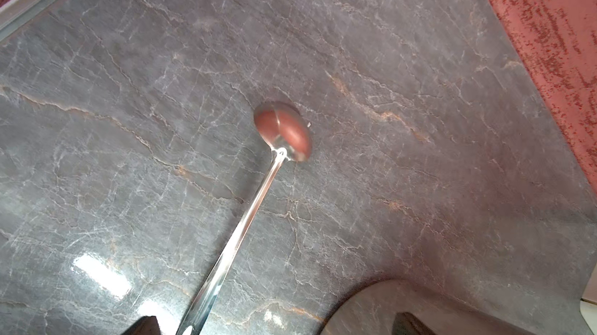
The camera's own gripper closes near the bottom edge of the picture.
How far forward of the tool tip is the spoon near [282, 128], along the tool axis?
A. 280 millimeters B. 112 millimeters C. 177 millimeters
C.
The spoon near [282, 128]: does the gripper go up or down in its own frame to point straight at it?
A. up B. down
A.
